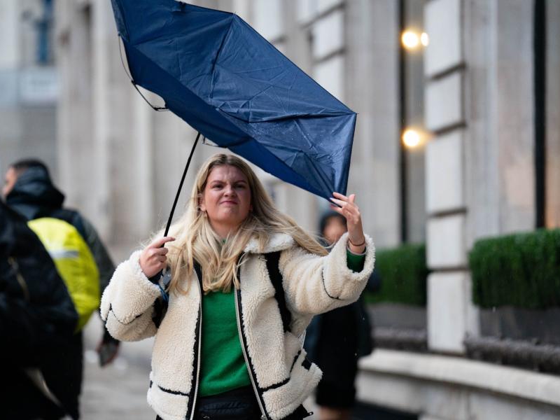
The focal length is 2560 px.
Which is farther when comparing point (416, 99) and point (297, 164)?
point (416, 99)

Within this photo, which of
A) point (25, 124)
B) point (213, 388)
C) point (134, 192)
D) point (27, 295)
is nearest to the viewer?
point (27, 295)

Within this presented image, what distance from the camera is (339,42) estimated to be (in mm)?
23937

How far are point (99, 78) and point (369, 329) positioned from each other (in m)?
28.7

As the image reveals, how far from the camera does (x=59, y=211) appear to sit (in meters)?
15.0

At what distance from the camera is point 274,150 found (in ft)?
32.3

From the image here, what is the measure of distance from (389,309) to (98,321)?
23282mm

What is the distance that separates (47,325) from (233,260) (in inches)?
76.2

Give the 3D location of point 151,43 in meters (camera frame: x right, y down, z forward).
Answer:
(-0.50, -0.65, 10.00)

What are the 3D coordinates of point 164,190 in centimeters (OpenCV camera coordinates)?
(-186, -32, 4133)

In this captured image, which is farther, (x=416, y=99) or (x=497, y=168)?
(x=416, y=99)

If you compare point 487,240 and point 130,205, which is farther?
point 130,205

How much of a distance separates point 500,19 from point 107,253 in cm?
383

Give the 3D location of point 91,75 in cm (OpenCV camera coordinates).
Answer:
(-380, -270, 5153)

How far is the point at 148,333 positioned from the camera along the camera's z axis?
9.92 metres

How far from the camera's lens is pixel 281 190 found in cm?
2843

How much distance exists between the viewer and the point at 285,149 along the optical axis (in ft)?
32.3

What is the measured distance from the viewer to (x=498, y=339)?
57.1ft

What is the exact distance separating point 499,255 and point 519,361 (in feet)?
2.64

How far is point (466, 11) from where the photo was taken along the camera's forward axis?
732 inches

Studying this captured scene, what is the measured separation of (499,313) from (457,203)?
1.37 metres

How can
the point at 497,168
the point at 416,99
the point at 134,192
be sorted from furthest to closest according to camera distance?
the point at 134,192, the point at 416,99, the point at 497,168

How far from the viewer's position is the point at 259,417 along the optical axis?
31.5 feet
